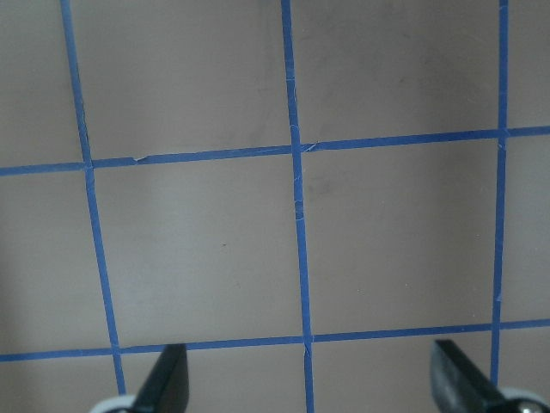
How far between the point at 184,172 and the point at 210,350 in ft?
0.752

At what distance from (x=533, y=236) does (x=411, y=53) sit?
0.262m

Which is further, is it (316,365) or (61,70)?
(316,365)

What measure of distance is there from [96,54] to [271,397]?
1.541 ft

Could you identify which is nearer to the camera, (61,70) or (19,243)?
(61,70)

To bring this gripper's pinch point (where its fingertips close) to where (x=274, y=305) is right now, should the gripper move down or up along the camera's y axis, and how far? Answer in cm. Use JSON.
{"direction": "down", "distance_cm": 6.5}

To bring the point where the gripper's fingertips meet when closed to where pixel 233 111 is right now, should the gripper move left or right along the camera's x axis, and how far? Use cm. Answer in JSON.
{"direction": "left", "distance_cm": 6.2}

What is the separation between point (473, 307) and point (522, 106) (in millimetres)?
246

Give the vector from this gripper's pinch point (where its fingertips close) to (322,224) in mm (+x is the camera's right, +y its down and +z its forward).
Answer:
(43, -36, 321)

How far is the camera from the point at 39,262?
49.4 cm

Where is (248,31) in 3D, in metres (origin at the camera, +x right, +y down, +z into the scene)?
(-0.031, -0.194, 0.444)

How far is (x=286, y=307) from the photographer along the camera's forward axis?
19.69 inches

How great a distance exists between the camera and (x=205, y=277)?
1.623 feet

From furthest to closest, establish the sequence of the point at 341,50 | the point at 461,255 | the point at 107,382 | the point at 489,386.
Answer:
the point at 107,382
the point at 461,255
the point at 341,50
the point at 489,386

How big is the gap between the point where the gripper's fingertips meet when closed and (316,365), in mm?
384

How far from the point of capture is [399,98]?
454 millimetres

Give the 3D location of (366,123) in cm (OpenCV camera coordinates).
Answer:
(10.3, -9.5, 46.0)

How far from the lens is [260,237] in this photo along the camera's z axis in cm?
48.5

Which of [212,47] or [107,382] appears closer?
[212,47]

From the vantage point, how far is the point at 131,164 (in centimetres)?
47.1

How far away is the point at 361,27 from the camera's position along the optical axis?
442 millimetres

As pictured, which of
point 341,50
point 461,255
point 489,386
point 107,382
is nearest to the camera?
point 489,386

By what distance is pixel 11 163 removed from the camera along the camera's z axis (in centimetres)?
47.3

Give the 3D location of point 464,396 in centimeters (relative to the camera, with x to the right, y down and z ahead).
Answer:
(5.6, 5.6, 11.8)

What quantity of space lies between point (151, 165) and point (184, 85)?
100 mm

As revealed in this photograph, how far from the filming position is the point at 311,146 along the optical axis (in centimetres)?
46.5

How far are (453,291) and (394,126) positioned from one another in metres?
0.216
